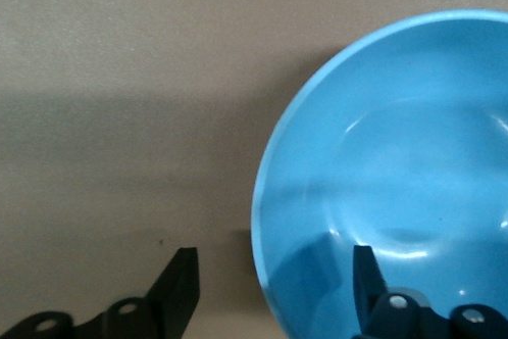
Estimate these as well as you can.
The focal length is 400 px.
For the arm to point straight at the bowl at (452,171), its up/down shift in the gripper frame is 36 millimetres up.
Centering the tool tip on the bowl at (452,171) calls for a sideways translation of 77 millimetres right.
